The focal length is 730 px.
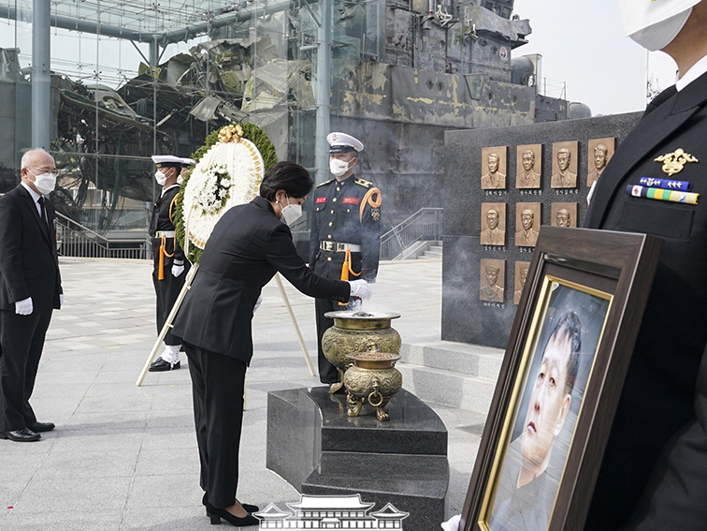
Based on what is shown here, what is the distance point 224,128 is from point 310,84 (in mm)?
21179

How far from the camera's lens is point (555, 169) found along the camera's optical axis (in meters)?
6.26

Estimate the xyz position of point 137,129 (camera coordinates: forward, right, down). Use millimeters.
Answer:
(22902, -6864, -4320)

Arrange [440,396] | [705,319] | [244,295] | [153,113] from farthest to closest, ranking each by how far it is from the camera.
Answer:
[153,113]
[440,396]
[244,295]
[705,319]

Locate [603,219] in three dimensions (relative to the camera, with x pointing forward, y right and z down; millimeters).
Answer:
(1312, 445, -82)

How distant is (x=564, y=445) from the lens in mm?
1093

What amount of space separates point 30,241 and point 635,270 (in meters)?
5.55

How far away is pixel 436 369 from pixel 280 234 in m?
3.18

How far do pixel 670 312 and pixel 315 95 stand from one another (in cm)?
2685

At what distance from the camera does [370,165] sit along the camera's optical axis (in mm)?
34337

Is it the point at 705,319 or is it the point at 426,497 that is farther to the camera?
the point at 426,497

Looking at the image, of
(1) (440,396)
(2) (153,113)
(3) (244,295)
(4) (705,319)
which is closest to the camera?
(4) (705,319)

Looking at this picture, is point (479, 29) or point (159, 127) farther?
point (479, 29)

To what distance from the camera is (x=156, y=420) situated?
5999 millimetres

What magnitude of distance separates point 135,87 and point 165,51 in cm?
184

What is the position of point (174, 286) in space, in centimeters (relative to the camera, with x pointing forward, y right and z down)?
(811, -200, 23)

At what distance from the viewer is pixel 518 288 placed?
21.5 ft

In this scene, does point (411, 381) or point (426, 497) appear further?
point (411, 381)

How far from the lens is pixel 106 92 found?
22.0 m

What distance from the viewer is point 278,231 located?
409 centimetres

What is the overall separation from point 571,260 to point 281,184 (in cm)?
317

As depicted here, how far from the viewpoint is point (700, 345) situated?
3.51 feet

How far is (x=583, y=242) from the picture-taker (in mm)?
1112
